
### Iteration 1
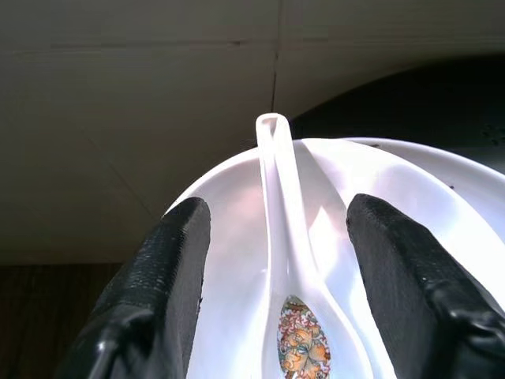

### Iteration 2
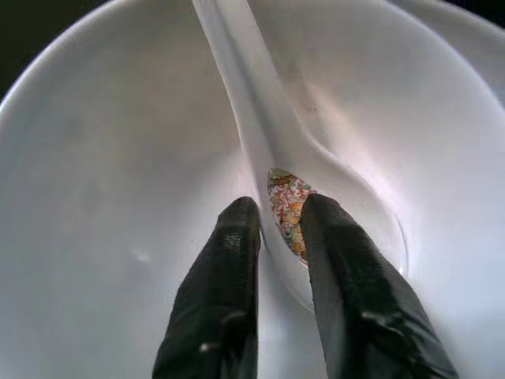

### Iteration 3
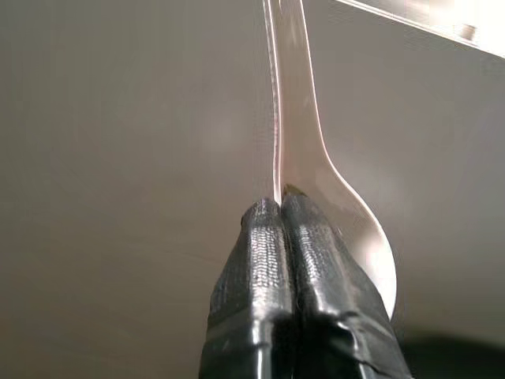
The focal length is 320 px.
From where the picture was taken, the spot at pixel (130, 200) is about 28.3 centimetres away.
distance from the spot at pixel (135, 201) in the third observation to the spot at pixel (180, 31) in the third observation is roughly 15.0 centimetres
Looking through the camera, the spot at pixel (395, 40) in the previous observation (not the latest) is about 10.7 centimetres away.
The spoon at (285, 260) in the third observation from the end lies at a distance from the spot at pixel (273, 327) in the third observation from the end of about 2.8 centimetres.
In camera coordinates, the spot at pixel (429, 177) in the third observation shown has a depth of 24.9 centimetres.
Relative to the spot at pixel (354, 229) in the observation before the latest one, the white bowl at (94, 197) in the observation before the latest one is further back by 3.2 centimetres.
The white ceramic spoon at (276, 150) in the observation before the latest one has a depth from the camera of 11.9 centimetres.
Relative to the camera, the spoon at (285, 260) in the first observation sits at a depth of 13.9 centimetres.
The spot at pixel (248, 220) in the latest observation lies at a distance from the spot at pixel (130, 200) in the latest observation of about 23.0 centimetres.
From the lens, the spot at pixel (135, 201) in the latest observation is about 28.4 centimetres away.
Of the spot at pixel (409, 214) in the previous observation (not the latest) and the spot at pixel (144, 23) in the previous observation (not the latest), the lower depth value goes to the spot at pixel (144, 23) in the previous observation (not the latest).
